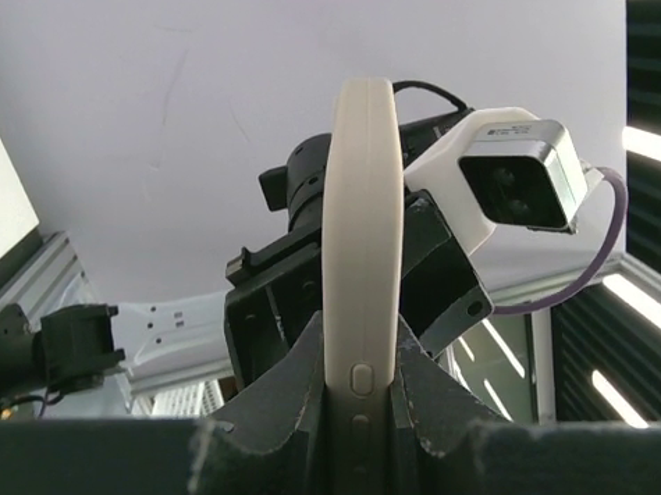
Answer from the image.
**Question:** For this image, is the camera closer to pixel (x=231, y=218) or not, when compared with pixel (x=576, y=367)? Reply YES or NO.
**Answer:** YES

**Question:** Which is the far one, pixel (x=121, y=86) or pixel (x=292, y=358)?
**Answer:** Pixel (x=121, y=86)

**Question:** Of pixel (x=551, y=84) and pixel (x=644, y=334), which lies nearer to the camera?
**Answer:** Pixel (x=551, y=84)

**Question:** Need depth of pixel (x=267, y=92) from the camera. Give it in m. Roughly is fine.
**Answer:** 0.81m

